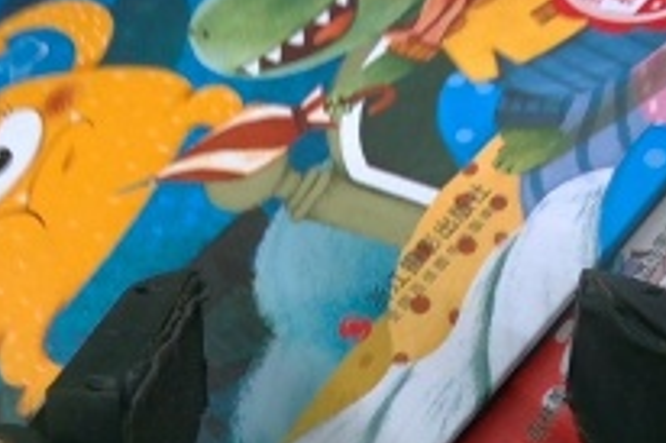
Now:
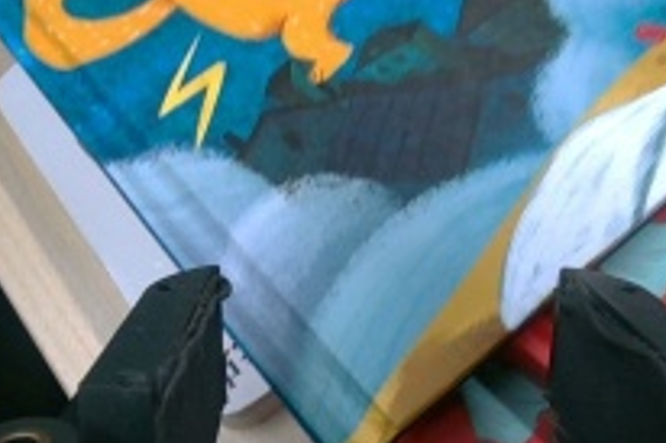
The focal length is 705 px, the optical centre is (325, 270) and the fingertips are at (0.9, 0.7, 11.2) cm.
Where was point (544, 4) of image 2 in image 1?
[253, 301]
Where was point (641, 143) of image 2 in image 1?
out of view
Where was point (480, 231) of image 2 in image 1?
out of view
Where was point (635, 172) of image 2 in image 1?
out of view
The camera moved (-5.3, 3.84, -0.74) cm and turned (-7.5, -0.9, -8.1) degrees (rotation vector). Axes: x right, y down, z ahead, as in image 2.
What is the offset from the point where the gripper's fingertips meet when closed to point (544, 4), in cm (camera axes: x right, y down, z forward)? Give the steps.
In image 1: (253, 301)
Lens distortion: small
Corrected for the turn = (253, 301) rotated by (7.5, 0.9, 8.1) degrees = (267, 199)
Parallax in x = 267 - 544 = -277 px
Pixels from centre = 267 - 325 = -58 px
Depth = (focal length · move right - pixels from centre · move ahead) / parallax = (705 · (-5.3) - (-58) · (-0.74)) / (-277) = (-3736.5 - 42.92) / (-277) = -3779.42 / (-277) = 13.6 cm
Right of the camera = (x - centre x) · depth / focal length = (544 - 325) · 13.6 / 705 = 4.2 cm
Down from the camera = (y - centre y) · depth / focal length = (4 - 270) · 13.6 / 705 = -5.1 cm
Offset = (right, down, depth) - fingertips = (4.2, -5.1, 13.6) - (0.9, 0.7, 11.2) = (3.3, -5.8, 2.4) cm
Is that point where the fingertips would close? no
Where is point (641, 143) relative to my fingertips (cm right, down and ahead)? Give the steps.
In image 1: out of view, so can't triangulate
Estimated depth ≈ 12.2 cm
Right of the camera = (x - centre x) · depth / focal length = (641 - 325) · 12.2 / 705 = 5.5 cm
Down from the camera = (y - centre y) · depth / focal length = (143 - 270) · 12.2 / 705 = -2.2 cm
Offset = (right, down, depth) - fingertips = (5.5, -2.2, 12.2) - (0.9, 0.7, 11.2) = (4.6, -2.9, 1.0) cm
Is that point where the fingertips would close? no
